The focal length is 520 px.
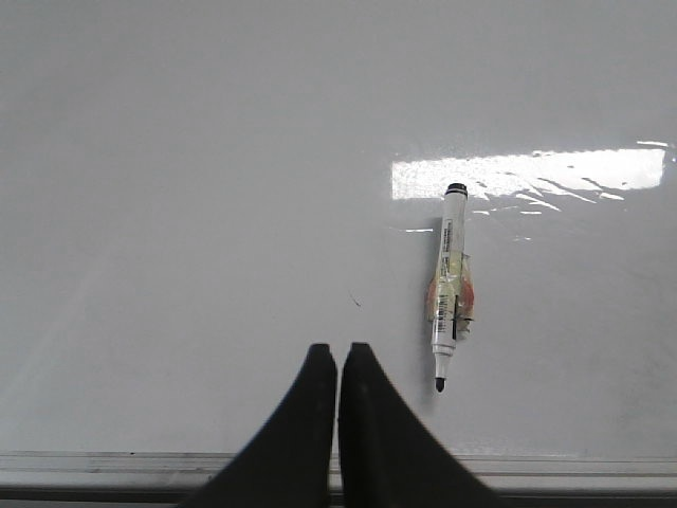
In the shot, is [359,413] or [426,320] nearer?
[359,413]

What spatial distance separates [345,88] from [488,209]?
149 millimetres

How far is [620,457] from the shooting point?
0.310 m

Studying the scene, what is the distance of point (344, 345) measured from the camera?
33.4 cm

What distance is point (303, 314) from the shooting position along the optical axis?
1.128 ft

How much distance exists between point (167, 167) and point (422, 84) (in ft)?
0.687

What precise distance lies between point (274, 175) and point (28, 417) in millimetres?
221

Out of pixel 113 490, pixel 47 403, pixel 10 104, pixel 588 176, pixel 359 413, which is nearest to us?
pixel 359 413

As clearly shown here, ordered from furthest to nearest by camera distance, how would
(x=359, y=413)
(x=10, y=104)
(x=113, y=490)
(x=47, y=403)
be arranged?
(x=10, y=104) → (x=47, y=403) → (x=113, y=490) → (x=359, y=413)

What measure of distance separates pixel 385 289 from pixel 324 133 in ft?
0.436

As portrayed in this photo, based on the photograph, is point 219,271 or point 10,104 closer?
point 219,271

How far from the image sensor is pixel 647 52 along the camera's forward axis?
0.425 metres

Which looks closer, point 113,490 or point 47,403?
point 113,490

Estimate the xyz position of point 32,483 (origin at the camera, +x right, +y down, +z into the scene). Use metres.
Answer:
(-0.177, 0.144, 0.302)

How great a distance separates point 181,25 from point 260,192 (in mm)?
177

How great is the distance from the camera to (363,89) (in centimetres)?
41.8

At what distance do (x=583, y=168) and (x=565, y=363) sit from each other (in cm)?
14.5

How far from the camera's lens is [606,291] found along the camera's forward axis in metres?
0.350

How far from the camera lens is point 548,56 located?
426mm

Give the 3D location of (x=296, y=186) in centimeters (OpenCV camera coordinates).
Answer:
(-3.1, -3.4, 38.4)

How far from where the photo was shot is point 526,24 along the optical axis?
1.437 feet

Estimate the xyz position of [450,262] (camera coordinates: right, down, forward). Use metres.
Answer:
(0.070, 0.019, 0.331)

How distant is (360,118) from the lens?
1.339 ft
